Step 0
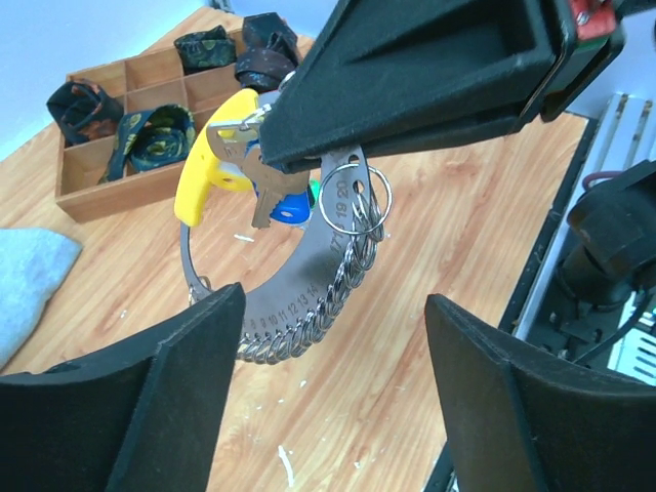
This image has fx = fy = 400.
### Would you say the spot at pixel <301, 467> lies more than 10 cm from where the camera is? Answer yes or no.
yes

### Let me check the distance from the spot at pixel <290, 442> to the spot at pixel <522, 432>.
32.9 cm

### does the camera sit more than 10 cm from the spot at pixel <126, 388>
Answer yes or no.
no

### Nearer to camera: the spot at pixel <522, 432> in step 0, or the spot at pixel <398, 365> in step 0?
the spot at pixel <522, 432> in step 0

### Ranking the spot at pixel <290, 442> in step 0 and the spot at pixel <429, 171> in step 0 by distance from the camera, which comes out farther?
the spot at pixel <429, 171> in step 0

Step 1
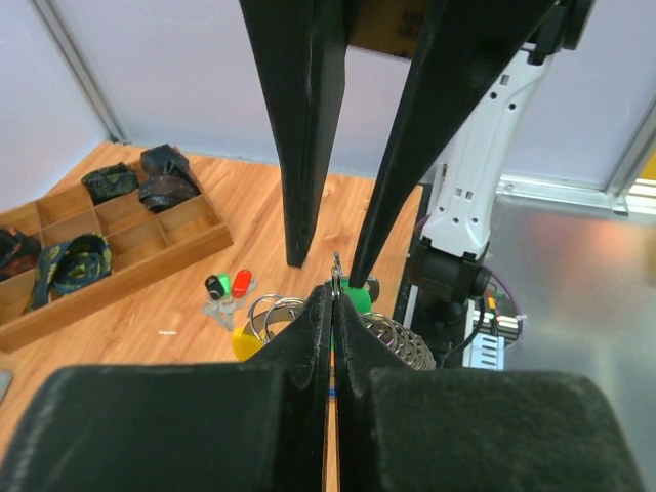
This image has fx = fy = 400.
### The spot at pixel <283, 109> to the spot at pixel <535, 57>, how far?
29.6 cm

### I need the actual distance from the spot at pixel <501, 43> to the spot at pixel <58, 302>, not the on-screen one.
62.9 cm

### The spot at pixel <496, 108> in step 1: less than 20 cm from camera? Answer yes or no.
no

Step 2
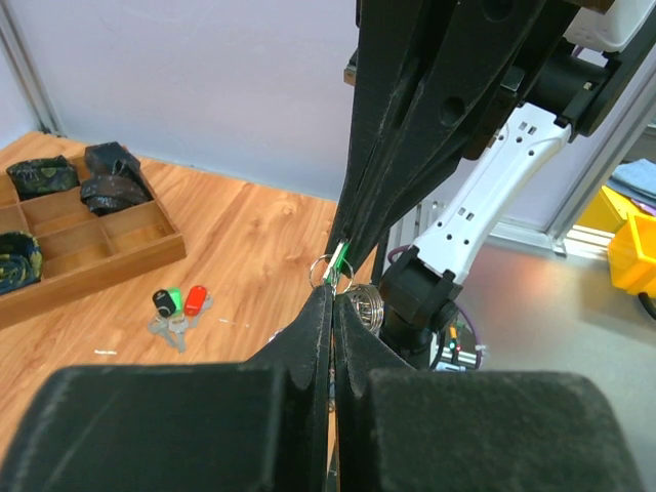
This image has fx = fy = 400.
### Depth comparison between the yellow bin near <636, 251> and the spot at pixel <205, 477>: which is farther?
the yellow bin near <636, 251>

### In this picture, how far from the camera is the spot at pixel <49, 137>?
76.2 cm

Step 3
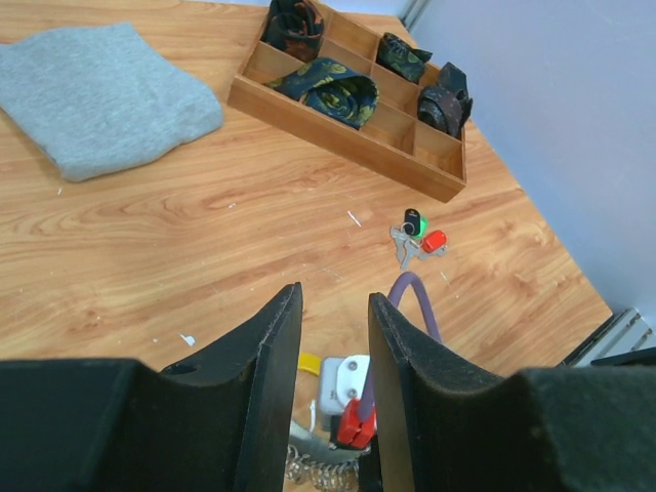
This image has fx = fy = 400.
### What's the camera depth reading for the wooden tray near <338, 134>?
53.2 cm

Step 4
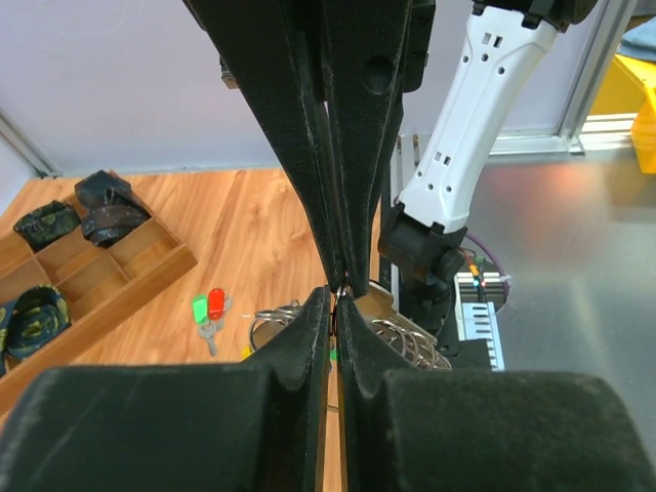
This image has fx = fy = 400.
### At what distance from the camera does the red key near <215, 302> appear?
55.9 cm

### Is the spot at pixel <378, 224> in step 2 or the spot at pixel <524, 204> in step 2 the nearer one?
the spot at pixel <378, 224> in step 2

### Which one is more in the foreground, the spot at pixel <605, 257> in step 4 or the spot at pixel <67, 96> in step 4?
the spot at pixel <605, 257> in step 4

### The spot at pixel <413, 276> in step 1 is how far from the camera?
45.5 cm

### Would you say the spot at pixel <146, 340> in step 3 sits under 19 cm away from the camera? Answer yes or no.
no

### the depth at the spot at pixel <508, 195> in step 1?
68.8 cm

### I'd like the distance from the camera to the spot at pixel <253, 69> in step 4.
9.7 cm

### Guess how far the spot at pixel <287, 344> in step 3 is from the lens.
11.2 cm

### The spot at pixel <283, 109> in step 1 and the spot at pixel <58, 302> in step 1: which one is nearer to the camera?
the spot at pixel <283, 109> in step 1

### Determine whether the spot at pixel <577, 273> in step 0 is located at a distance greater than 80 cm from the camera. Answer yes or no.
no

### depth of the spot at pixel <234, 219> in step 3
44.6 cm

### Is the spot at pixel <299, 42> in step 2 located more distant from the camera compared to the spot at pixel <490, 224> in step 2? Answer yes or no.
yes

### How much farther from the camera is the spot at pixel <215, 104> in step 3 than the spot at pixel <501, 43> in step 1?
40.1 cm

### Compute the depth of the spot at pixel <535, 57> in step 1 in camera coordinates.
30.9 cm

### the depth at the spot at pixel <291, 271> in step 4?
58.1 cm

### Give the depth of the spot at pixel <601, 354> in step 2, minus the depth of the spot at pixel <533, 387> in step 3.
53.2 cm

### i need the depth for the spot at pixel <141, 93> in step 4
68.6 cm

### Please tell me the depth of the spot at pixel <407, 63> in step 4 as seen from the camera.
13.8 cm

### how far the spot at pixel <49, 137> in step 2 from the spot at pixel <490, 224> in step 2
81.3 cm

